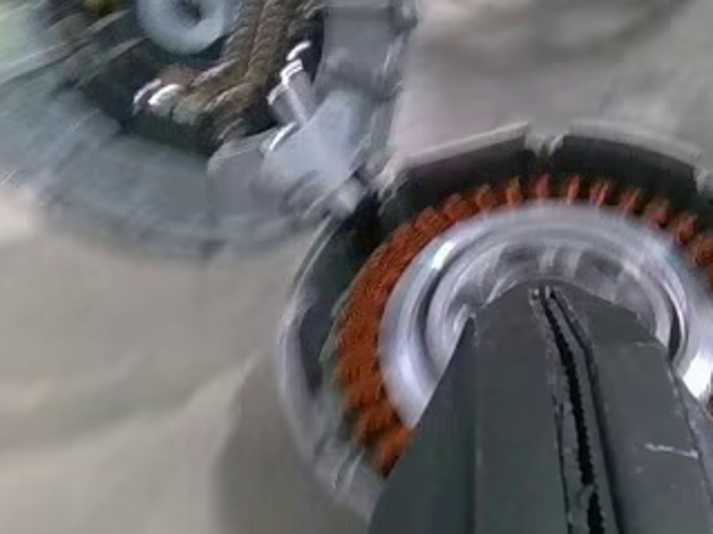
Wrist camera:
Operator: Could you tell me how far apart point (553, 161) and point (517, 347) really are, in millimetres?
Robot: Best guess: 109mm.
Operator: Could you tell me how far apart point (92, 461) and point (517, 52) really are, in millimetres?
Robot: Best guess: 157mm.
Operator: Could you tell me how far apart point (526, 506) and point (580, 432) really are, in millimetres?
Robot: Best guess: 10mm.
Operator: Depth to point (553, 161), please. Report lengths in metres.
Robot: The depth is 0.181m.
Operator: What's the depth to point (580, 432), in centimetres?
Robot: It's about 6.9cm away.
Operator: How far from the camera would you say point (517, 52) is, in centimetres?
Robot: 25.0cm from the camera.
